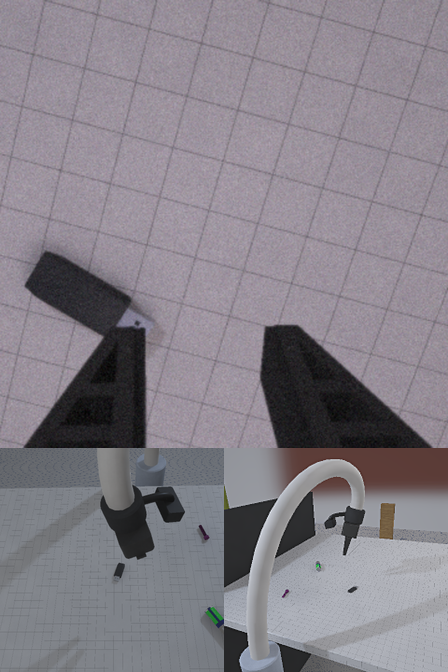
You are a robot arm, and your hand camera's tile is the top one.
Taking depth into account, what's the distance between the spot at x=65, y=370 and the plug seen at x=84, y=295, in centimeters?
approximately 3.5 centimeters

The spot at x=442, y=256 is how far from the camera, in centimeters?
approximately 23.7 centimeters

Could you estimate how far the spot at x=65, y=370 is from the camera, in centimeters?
approximately 23.8 centimeters

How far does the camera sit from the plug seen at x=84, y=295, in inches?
approximately 8.8 inches

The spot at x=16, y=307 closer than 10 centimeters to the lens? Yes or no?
no

